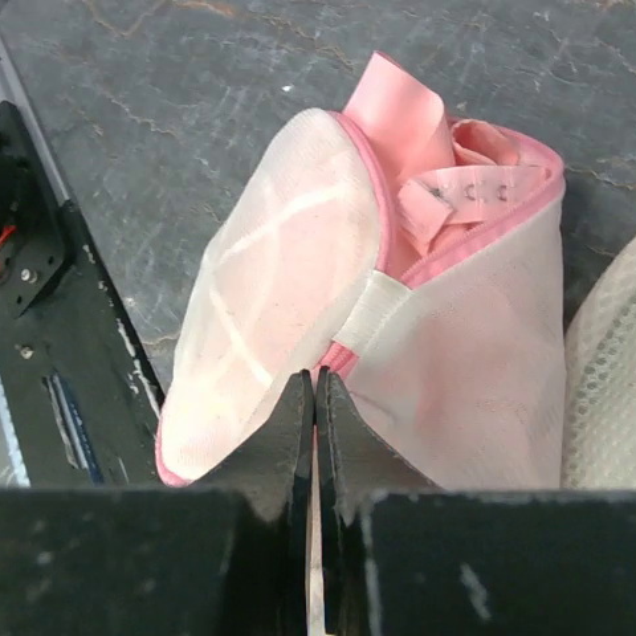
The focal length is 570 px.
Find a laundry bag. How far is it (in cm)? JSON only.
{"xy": [378, 274], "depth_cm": 16.1}
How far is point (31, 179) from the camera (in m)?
0.419
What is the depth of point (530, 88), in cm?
23.7
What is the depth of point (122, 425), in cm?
32.9
